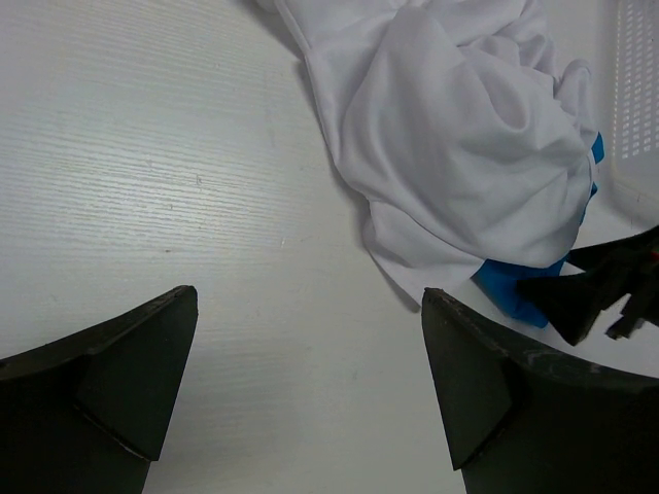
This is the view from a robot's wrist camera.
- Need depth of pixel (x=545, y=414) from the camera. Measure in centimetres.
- 7 centimetres.
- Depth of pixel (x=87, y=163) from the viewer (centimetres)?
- 24 centimetres.
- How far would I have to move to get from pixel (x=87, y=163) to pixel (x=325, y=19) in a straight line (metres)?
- 0.21 metres.
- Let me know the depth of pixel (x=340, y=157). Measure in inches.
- 13 inches.
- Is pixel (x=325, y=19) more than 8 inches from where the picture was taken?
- Yes.
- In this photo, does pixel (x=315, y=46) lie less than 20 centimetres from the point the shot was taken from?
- No.
